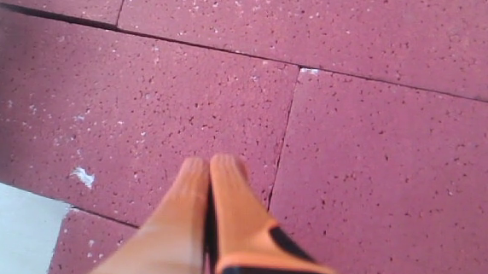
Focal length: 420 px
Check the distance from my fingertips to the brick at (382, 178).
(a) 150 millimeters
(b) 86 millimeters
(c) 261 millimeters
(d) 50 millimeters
(a) 150 millimeters
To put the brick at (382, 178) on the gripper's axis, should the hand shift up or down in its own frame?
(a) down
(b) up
(a) down
